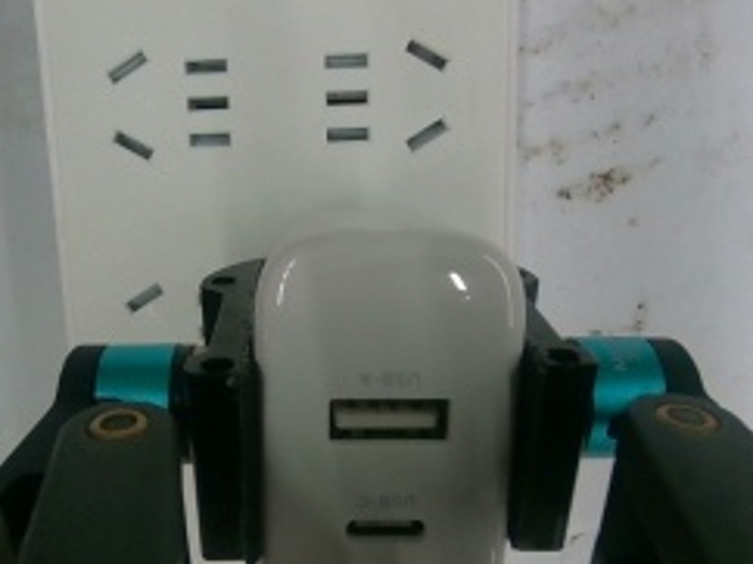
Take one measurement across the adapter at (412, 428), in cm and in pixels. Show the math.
Actual size ≈ 3.3 cm
Edges: (266, 428), (508, 428)
Size in the image = 508 − 266 = 242 px
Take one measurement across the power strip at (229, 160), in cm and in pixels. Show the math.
Actual size ≈ 8.0 cm
Edges: (54, 160), (511, 160)
Size in the image = 511 − 54 = 457 px
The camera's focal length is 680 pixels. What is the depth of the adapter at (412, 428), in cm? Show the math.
Distance from the camera = focal length × actual size ÷ size in the image = 680 × 3.3 ÷ 242 = 9.3 cm
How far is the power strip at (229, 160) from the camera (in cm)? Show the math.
Distance from the camera = focal length × actual size ÷ size in the image = 680 × 8.0 ÷ 457 = 11.9 cm
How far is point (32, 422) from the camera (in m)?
0.158
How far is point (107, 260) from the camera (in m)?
0.123
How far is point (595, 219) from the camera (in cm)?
15.1
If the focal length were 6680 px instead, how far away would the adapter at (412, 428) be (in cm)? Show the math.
Distance from the camera = focal length × actual size ÷ size in the image = 6680 × 3.3 ÷ 242 = 91.1 cm
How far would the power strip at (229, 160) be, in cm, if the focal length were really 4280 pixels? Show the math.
Distance from the camera = focal length × actual size ÷ size in the image = 4280 × 8.0 ÷ 457 = 74.9 cm
